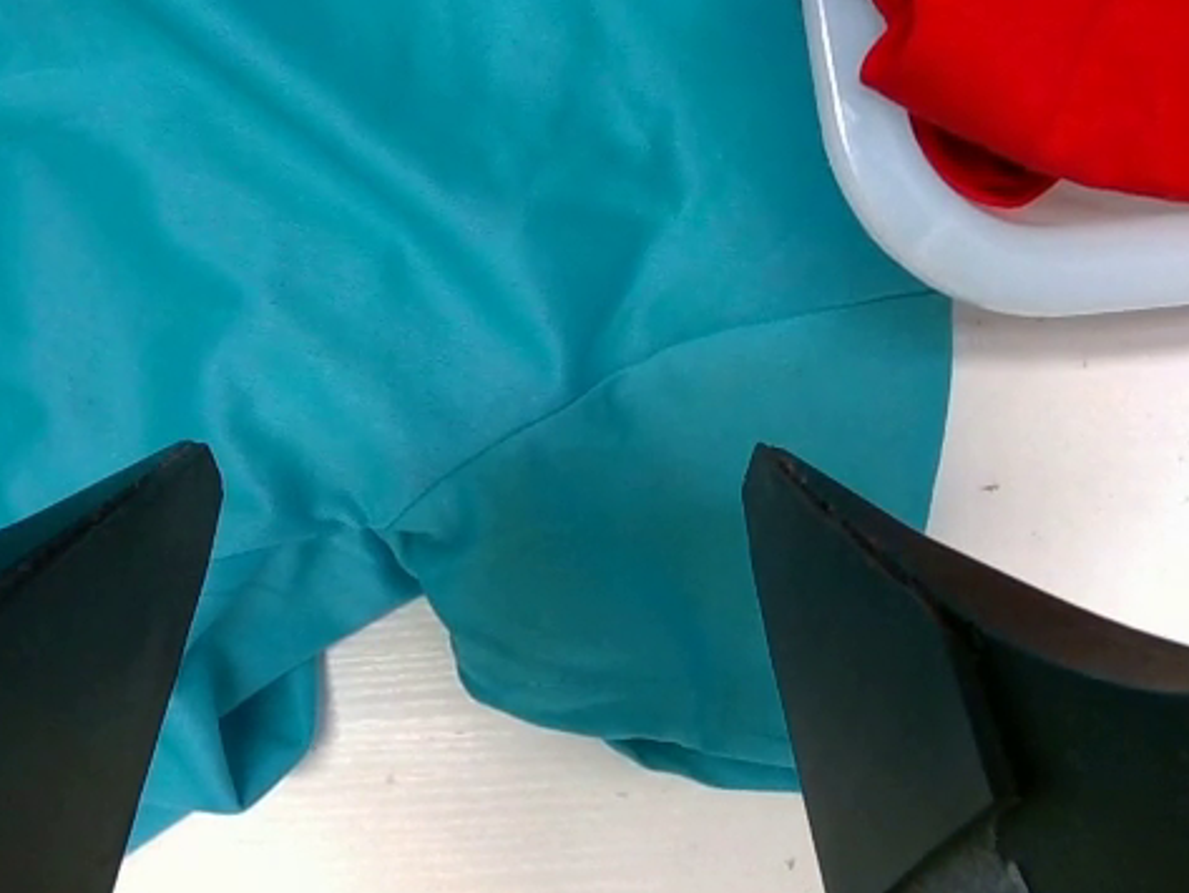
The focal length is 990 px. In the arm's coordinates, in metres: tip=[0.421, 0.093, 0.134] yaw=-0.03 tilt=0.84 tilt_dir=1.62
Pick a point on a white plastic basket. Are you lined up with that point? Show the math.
White plastic basket: at (1082, 252)
Where the gripper would land, going straight down: (532, 407)
Error right in the image ~ 0.098 m
Error up in the image ~ 0.036 m
Image right, in the arm's axes = (cos(yaw), sin(yaw)) = (cos(-0.03), sin(-0.03)) = (1.000, -0.030)
Image up, in the arm's axes = (-sin(yaw), cos(yaw)) = (0.030, 1.000)
Move = error right * image right + error up * image up = 0.098 * (1.000, -0.030) + 0.036 * (0.030, 1.000) = (0.099, 0.033) m
Goal = tip + move = (0.421, 0.093) + (0.099, 0.033) = (0.520, 0.126) m
Length of the move = sqrt(0.099**2 + 0.033**2) = 0.104 m
Lined up (within 0.02 m)? 0.104 >= 0.02, so no
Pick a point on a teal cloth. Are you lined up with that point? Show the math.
Teal cloth: at (328, 114)
Where the gripper would land, going straight down: (532, 407)
Error right in the image ~ -0.052 m
Error up in the image ~ 0.073 m
Image right, in the arm's axes = (cos(yaw), sin(yaw)) = (cos(-0.03), sin(-0.03)) = (1.000, -0.030)
Image up, in the arm's axes = (-sin(yaw), cos(yaw)) = (0.030, 1.000)
Move = error right * image right + error up * image up = -0.052 * (1.000, -0.030) + 0.073 * (0.030, 1.000) = (-0.050, 0.075) m
Goal = tip + move = (0.421, 0.093) + (-0.050, 0.075) = (0.371, 0.168) m
Length of the move = sqrt((-0.050)**2 + 0.075**2) = 0.090 m
Lined up (within 0.02 m)? 0.090 >= 0.02, so no
